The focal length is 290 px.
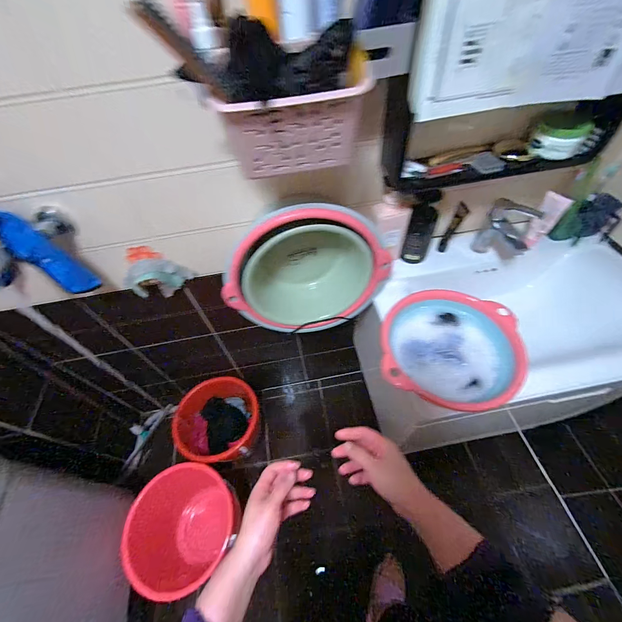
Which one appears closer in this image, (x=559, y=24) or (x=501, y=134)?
(x=559, y=24)

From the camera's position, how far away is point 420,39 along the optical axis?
16.02 inches

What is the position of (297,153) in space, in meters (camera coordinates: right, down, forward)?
(-0.020, -0.225, 0.410)

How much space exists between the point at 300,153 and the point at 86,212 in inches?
22.96

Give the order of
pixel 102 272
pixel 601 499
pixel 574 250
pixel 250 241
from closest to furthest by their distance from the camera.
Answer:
pixel 250 241 < pixel 102 272 < pixel 574 250 < pixel 601 499

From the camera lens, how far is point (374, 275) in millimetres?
723

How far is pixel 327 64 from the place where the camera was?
0.346 metres

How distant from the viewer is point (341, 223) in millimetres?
649

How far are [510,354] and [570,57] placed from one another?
49.3 cm

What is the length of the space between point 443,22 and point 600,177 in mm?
735

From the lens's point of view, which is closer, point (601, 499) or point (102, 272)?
point (102, 272)

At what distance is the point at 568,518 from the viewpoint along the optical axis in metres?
1.110

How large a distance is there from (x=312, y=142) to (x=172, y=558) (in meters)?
1.531

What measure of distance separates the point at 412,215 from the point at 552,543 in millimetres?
1377

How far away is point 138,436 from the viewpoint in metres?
1.423

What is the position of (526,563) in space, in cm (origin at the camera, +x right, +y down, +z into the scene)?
(84.9, 99.2, 113.4)

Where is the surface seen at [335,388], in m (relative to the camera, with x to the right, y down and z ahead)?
(0.126, 0.405, 1.502)

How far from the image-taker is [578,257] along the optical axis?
0.885 m

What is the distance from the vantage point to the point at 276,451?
4.704ft

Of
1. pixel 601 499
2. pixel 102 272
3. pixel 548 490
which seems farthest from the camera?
pixel 548 490

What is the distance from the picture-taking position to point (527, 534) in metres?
1.163

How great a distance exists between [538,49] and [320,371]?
1.227m

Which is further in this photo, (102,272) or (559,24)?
(102,272)
